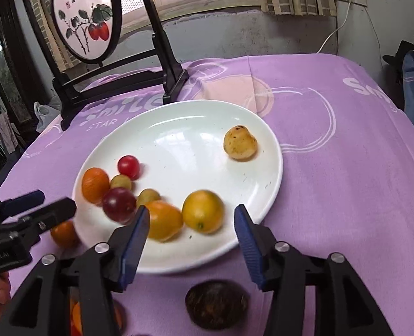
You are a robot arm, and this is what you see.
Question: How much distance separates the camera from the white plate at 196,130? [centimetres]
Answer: 28.2 centimetres.

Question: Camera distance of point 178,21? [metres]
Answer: 0.766 metres.

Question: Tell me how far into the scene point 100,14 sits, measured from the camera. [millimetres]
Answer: 256 millimetres.

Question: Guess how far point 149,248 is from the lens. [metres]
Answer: 0.175 metres.

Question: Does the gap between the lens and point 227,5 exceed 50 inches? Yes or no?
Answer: No.

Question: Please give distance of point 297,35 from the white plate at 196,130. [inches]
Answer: 33.9 inches.

